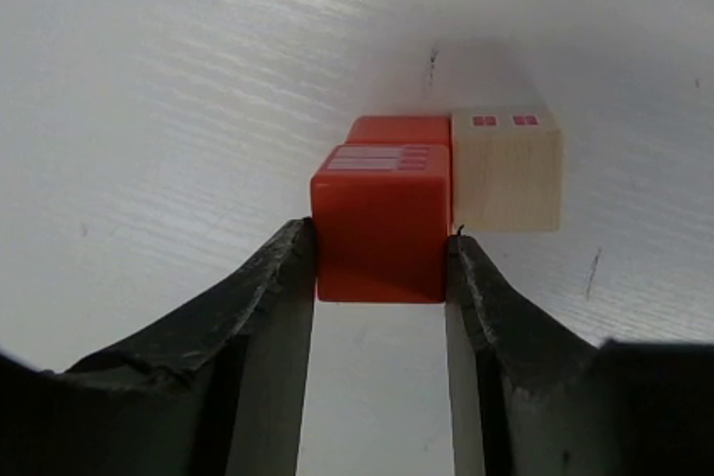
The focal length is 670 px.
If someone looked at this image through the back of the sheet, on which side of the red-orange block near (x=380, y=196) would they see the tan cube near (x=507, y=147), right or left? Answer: left
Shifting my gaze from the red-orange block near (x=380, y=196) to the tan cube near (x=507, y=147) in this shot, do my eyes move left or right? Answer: right
